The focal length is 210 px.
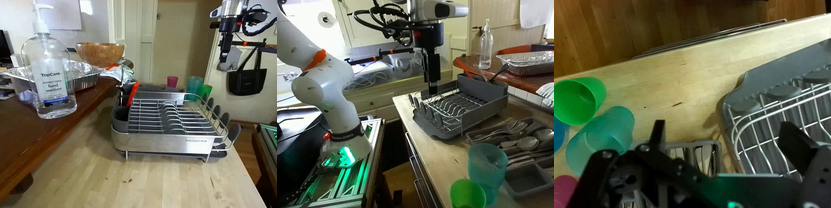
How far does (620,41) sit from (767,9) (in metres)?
0.868

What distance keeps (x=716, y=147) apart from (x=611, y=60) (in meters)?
1.027

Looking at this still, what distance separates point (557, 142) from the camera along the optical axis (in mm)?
414

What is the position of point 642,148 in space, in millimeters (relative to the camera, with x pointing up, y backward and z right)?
(-24, -112, -27)

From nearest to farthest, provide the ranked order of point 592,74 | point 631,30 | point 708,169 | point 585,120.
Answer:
point 585,120 < point 592,74 < point 708,169 < point 631,30

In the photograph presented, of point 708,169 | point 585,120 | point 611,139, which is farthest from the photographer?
point 708,169

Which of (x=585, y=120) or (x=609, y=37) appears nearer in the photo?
(x=585, y=120)

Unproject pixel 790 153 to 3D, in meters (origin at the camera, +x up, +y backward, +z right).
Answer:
(-0.033, -0.145, 0.066)

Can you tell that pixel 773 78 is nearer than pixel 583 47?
Yes

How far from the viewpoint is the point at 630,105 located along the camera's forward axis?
1.391 ft

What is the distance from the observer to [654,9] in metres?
1.178

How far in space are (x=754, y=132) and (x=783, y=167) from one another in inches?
4.13

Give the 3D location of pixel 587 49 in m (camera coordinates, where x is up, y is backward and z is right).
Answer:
(0.319, -1.212, -0.613)

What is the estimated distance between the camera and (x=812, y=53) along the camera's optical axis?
0.411 meters

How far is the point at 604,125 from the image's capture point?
317 millimetres

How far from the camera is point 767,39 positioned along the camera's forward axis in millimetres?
408

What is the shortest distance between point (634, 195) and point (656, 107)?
19.1 centimetres

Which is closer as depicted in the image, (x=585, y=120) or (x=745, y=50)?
(x=585, y=120)

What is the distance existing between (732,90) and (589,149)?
0.264 meters

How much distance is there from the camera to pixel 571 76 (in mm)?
395

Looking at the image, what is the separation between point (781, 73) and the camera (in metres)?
0.413

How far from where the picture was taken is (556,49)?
1.198 metres

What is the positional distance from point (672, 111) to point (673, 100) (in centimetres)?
2.2
